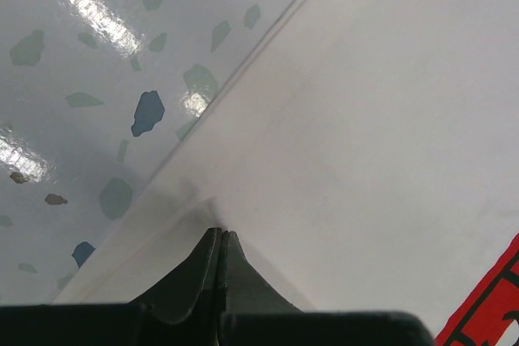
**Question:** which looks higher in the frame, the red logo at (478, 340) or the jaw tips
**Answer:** the jaw tips

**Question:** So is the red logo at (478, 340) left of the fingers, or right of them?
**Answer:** right

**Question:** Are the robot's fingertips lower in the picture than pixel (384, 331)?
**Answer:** no

